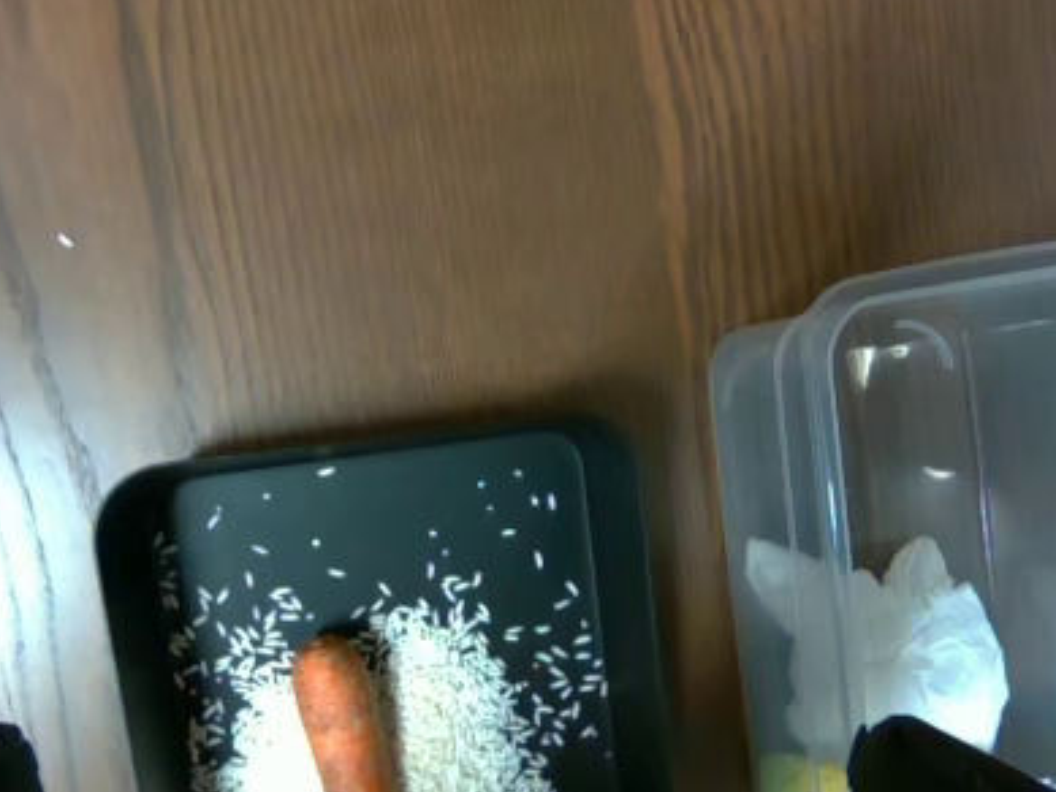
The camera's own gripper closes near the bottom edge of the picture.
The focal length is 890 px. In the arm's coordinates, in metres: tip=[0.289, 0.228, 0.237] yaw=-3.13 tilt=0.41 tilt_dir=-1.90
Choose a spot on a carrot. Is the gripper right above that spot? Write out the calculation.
Carrot: pixel (335, 695)
Where the gripper would land: (345, 497)
Offset right in the image ≈ -0.004 m
Offset up in the image ≈ -0.070 m
Image right, in the arm's axes = (cos(yaw), sin(yaw)) = (cos(-3.13), sin(-3.13)) = (-1.000, -0.012)
Image up, in the arm's axes = (-sin(yaw), cos(yaw)) = (0.012, -1.000)
Move = offset right × image right + offset up × image up = -0.004 × (-1.000, -0.012) + (-0.070) × (0.012, -1.000) = (0.003, 0.070) m
Goal = tip + move = (0.289, 0.228) + (0.003, 0.070) = (0.292, 0.298) m
Distance to move = √(0.003² + 0.070²) = 0.070 m
Lined up (within 0.02 m)? 0.070 ≥ 0.02, so no
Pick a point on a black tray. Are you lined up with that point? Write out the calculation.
Black tray: pixel (394, 492)
Where the gripper would land: (345, 497)
Offset right in the image ≈ 0.019 m
Offset up in the image ≈ 0.002 m
Image right, in the arm's axes = (cos(yaw), sin(yaw)) = (cos(-3.13), sin(-3.13)) = (-1.000, -0.012)
Image up, in the arm's axes = (-sin(yaw), cos(yaw)) = (0.012, -1.000)
Move = offset right × image right + offset up × image up = 0.019 × (-1.000, -0.012) + 0.002 × (0.012, -1.000) = (-0.019, -0.002) m
Goal = tip + move = (0.289, 0.228) + (-0.019, -0.002) = (0.270, 0.226) m
Distance to move = √((-0.019)² + (-0.002)²) = 0.019 m
Lined up (within 0.02 m)? 0.019 < 0.02, so yes
